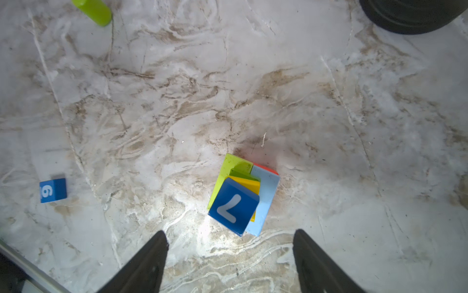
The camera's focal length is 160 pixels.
Operator: If I want the fingers aimed exactly at the lime green cylinder, how do I shift them without going forward, in millimeters?
Robot: 191 mm to the left, 136 mm up
Operator: what's the forward distance to the yellow block near (251, 184) from the fingertips along the gripper's axis
Give it in millimeters.
Robot: 44 mm
Operator: The gripper needs to line up with the yellow block near (251, 184); what side-to-side move does that take, in millimeters?
Robot: 18 mm to the right
Operator: if the hand moves 100 mm straight ahead, does it still fall short of the lime green cylinder
Robot: yes
